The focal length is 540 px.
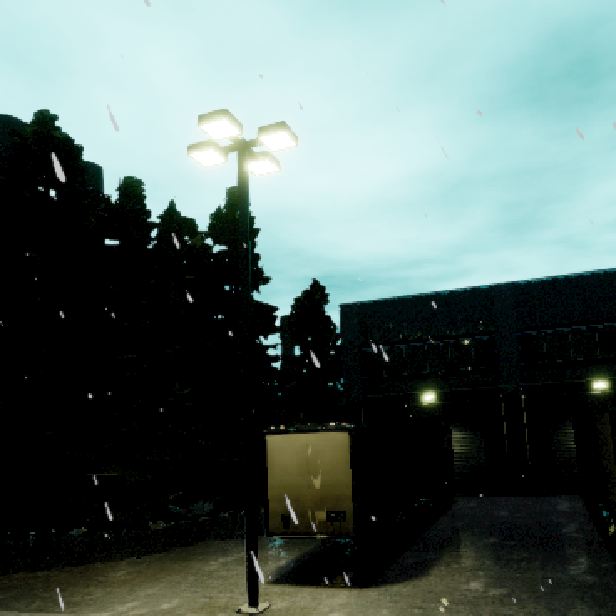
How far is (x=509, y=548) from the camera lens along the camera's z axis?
539 inches

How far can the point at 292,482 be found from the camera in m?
12.2

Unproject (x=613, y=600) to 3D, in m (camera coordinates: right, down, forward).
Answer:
(5.78, 5.53, 9.10)

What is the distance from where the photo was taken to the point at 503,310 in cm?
2523

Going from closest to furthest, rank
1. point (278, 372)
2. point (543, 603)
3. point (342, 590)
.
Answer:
point (543, 603) → point (342, 590) → point (278, 372)

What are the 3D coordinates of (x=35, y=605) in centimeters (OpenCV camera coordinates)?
(-592, 664, 1199)

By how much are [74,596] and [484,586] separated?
928cm

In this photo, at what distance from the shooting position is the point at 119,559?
16026 millimetres

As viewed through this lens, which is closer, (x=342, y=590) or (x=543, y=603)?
(x=543, y=603)

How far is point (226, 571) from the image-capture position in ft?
44.6

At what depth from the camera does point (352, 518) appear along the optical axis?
11478 millimetres

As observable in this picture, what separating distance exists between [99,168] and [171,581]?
149 ft

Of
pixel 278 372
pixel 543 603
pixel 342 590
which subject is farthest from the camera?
pixel 278 372

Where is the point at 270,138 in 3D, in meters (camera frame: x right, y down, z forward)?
(-0.72, -3.60, 12.16)

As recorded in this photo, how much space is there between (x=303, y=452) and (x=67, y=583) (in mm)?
7122

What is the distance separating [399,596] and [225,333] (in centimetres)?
1371

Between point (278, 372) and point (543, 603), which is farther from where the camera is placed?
point (278, 372)

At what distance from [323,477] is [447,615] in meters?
3.94

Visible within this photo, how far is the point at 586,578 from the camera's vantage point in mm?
10519

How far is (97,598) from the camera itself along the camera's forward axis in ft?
39.7

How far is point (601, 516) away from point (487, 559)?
728 cm

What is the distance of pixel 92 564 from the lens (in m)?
15.6
